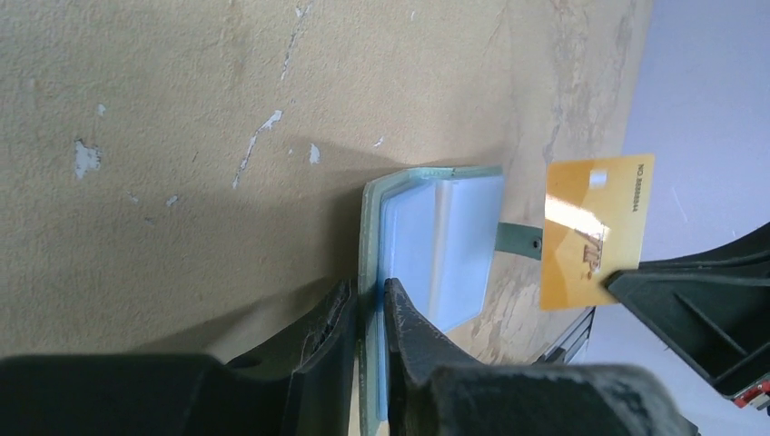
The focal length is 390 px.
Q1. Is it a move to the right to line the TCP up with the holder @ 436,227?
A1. yes

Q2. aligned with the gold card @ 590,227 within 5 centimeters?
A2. no

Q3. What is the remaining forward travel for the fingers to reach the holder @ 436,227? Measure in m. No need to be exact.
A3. 0.05 meters

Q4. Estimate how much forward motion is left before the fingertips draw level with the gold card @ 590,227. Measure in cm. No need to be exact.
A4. 5 centimeters

